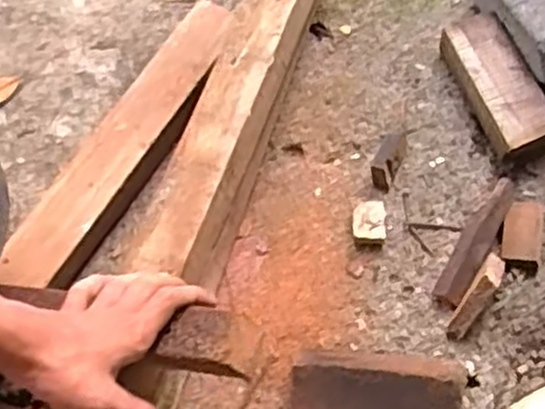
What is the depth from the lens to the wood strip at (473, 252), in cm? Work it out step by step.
Edges: (510, 181), (439, 304)
True size parallel to the image plane ≈ 13.8 cm
Apparent size = √((510 - 439)² + (304 - 181)²) = 142 px
Focal length ≈ 750 px
Distance from the camera = focal length × true size / apparent size = 750 × 13.8 / 142 = 72.9 cm
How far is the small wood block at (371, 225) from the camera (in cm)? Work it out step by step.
Edges: (369, 199), (369, 246)
True size parallel to the image plane ≈ 4.5 cm
Apparent size = 246 - 199 = 47 px
Distance from the camera = focal length × true size / apparent size = 750 × 4.5 / 47 = 71.8 cm
